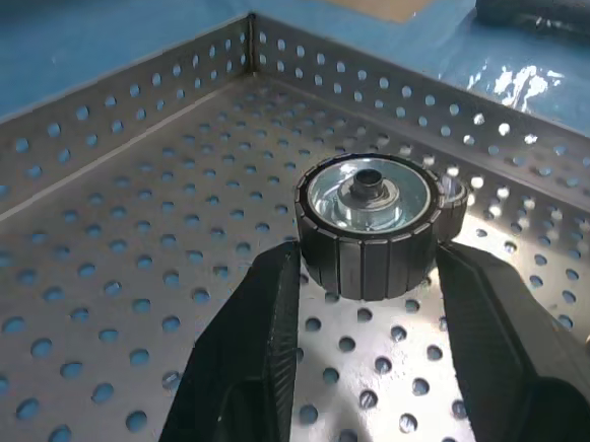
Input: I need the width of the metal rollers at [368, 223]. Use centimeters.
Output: 3.5
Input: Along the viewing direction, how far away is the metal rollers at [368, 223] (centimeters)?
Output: 9.8
